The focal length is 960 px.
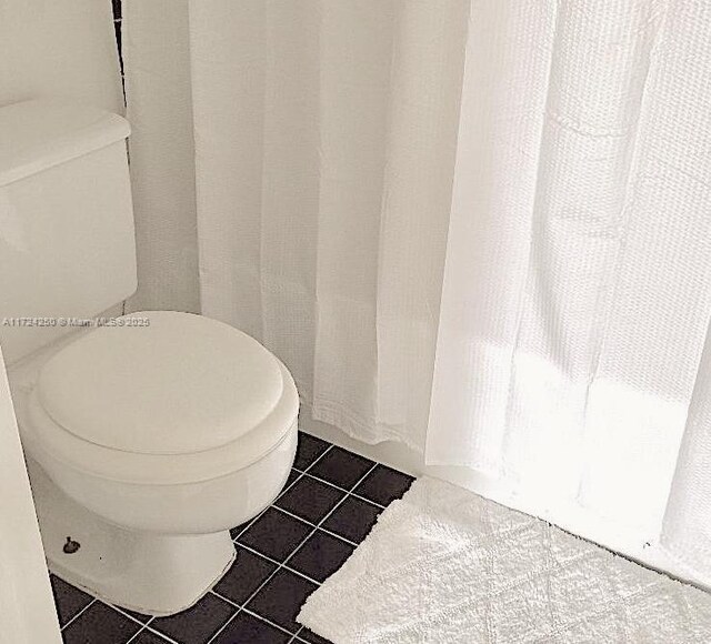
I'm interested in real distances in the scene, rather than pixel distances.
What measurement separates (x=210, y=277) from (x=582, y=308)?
0.75 m

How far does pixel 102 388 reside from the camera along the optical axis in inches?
55.2

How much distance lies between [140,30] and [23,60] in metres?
0.23

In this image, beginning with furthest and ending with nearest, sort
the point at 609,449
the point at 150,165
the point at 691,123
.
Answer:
1. the point at 150,165
2. the point at 609,449
3. the point at 691,123

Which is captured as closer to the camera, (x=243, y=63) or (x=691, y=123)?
(x=691, y=123)

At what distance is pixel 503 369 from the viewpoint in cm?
163

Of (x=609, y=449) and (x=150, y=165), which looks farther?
(x=150, y=165)

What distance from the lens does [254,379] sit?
4.70 ft

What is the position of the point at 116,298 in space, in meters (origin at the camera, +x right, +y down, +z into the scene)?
(-0.43, -0.04, 1.70)

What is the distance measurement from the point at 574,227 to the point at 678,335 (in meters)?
0.22

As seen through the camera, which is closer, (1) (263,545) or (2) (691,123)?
(2) (691,123)

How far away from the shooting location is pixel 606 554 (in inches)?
68.9

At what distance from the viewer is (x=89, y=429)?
4.41ft

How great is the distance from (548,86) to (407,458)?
2.80 ft

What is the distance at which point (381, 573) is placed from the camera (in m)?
1.70

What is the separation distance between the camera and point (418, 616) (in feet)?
5.29

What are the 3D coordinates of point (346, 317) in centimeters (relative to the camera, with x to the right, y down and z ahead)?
(-2, -1, 178)

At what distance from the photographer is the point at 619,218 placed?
4.58 ft

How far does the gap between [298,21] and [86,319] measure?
2.04 feet

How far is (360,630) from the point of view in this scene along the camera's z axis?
1.59m

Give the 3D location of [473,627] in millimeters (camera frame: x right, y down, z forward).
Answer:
(198, 513, 1600)

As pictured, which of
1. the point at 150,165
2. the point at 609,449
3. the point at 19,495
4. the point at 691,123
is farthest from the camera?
the point at 150,165

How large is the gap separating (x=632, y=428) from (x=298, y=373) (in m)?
0.69
